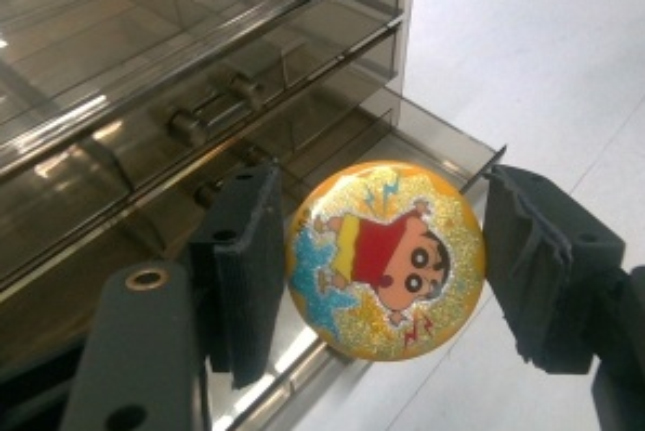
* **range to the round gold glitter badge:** 4 inches
